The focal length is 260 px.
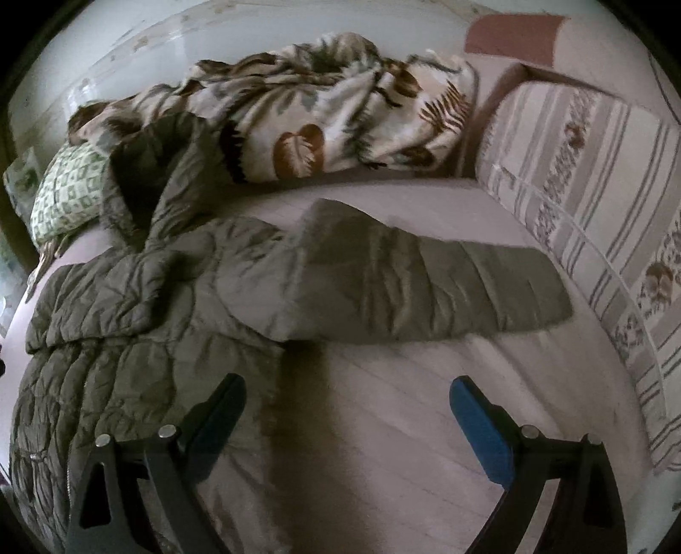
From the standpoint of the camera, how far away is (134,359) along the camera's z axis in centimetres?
21.7

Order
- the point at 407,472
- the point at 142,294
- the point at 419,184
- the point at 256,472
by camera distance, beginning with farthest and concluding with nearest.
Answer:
1. the point at 419,184
2. the point at 142,294
3. the point at 407,472
4. the point at 256,472

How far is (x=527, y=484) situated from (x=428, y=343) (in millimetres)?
221

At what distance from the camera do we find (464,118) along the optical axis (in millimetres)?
427

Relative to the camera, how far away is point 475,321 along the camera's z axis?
0.831 ft

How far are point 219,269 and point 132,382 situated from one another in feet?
0.568

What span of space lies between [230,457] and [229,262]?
0.225 metres

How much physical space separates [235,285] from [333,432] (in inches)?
6.68

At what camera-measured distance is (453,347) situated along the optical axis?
0.835 feet

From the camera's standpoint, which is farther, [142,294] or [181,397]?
[142,294]

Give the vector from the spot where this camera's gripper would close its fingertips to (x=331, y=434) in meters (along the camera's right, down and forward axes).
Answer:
(-0.013, 0.080, 0.076)

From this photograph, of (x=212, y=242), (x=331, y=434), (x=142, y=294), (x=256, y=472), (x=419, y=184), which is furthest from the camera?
(x=419, y=184)

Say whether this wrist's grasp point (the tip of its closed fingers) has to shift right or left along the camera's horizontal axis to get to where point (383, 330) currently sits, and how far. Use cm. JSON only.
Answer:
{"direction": "right", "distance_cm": 3.4}

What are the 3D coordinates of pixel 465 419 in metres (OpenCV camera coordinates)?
(0.049, 0.049, 0.091)

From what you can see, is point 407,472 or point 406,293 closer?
point 407,472

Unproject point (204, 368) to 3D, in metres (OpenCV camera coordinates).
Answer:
(-0.127, 0.062, 0.208)

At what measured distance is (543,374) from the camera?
21.9 cm

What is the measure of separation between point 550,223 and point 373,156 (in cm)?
35.2

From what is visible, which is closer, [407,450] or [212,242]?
[407,450]

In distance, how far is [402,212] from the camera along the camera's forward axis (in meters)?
0.428

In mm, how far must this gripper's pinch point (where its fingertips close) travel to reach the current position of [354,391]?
113

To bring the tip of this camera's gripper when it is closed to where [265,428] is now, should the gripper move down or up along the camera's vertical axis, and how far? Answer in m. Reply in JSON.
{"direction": "down", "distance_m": 0.059}

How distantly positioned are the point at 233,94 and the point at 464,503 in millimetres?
745

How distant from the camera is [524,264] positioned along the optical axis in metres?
0.305

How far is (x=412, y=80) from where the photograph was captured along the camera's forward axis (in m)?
0.452

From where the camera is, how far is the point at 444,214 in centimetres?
42.7

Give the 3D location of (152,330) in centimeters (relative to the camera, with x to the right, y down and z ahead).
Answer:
(-22.4, 3.6, 24.3)
